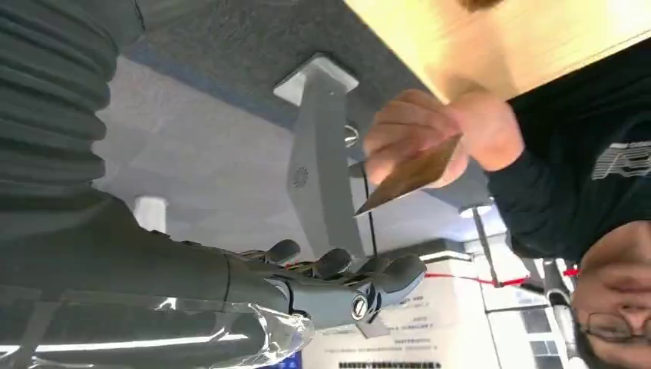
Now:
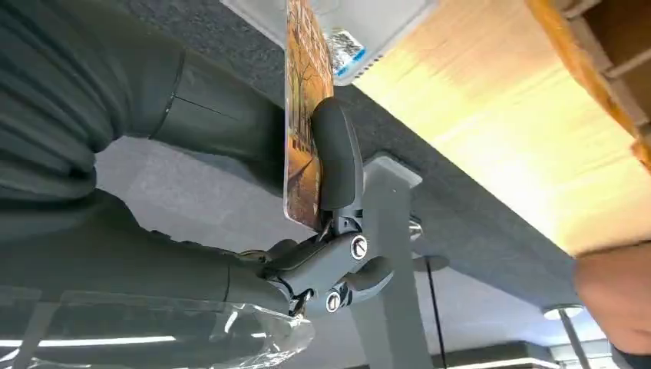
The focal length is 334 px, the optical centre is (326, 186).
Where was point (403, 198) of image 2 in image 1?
[340, 101]
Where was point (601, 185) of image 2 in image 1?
[470, 44]
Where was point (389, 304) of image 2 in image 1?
[325, 192]
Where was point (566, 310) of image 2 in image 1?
[478, 209]
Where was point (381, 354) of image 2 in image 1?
[318, 232]
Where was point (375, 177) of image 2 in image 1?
[313, 79]
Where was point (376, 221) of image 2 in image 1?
[314, 120]
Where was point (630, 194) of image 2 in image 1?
[491, 54]
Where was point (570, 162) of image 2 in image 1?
[447, 20]
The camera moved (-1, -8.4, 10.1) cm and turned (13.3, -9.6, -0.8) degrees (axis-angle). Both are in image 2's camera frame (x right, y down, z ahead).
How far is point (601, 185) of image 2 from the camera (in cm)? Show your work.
Match in image 1: (470, 44)
Lens distortion: small
With the camera's turn undone = (470, 44) rotated by (-13.3, 9.6, 0.8) degrees = (531, 123)
Parallax in x = 531 - 601 = -70 px
Pixels from centre = 531 - 326 = 205 px
Depth = (focal length · move right - pixels from centre · move ahead) / parallax = (334 · (-1) - 205 · 10.1) / (-70) = (-334 - 2070.5) / (-70) = -2404.5 / (-70) = 34.4 cm
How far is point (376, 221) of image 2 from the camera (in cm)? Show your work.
Match in image 1: (314, 120)
Lens distortion: small
With the camera's turn undone = (314, 120) rotated by (-13.3, 9.6, 0.8) degrees = (371, 199)
Parallax in y = 199 - 221 = -22 px
Pixels from centre = 199 - 186 = 13 px
Depth = (focal length · move down - pixels from centre · move ahead) / parallax = (334 · (-8.4) - 13 · 10.1) / (-22) = (-2805.6 - 131.3) / (-22) = -2936.9 / (-22) = 133.5 cm
